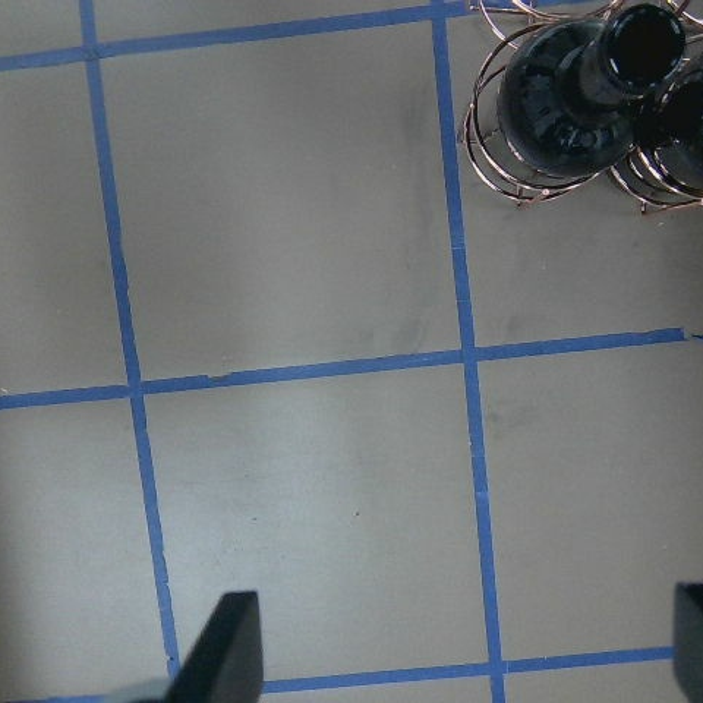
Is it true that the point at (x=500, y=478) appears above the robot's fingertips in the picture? Yes.
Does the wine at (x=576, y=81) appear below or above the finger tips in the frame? The wine at (x=576, y=81) appears above the finger tips in the frame.
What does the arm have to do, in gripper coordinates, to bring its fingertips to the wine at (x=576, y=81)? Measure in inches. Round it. It's 2in right, 6in up and 5in forward.
